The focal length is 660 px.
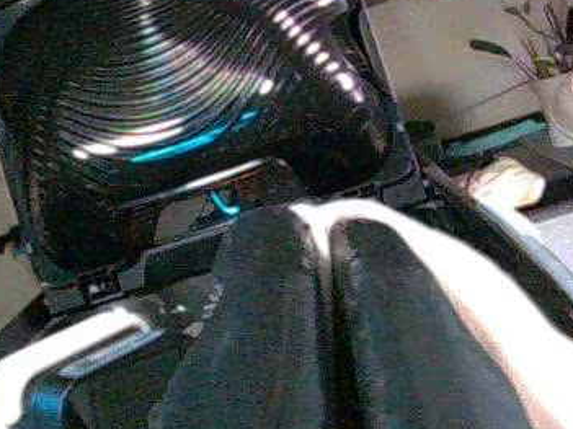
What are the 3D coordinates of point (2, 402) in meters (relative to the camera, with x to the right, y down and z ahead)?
(-0.058, 0.038, 0.135)

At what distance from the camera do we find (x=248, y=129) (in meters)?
0.77

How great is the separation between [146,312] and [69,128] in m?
0.68

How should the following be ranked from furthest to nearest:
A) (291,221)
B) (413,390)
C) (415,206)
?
(415,206) > (291,221) > (413,390)

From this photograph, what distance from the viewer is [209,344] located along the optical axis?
0.07m

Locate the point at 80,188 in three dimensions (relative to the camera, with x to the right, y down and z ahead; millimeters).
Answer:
(-252, -32, 800)

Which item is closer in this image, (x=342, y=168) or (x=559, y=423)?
(x=559, y=423)

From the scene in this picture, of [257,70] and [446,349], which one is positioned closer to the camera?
[446,349]

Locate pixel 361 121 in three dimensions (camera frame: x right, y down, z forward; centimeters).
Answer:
(8.5, -10.6, 74.6)

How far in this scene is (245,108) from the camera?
76.5 centimetres

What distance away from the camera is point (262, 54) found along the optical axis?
2.475 feet

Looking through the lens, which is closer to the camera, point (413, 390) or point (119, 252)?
point (413, 390)

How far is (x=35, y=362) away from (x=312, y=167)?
65.4 cm

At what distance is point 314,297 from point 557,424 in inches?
1.66

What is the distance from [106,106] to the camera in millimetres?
780

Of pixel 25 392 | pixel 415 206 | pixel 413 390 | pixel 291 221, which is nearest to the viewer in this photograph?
pixel 413 390

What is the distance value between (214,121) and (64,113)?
7.29 inches

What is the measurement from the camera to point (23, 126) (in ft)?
2.60

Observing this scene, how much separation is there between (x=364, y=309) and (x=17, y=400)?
0.09 meters

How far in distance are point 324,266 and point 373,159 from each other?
68.1cm

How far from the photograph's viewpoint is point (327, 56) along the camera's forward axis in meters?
0.75

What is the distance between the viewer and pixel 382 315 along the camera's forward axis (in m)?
0.07

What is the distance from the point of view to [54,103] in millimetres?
786
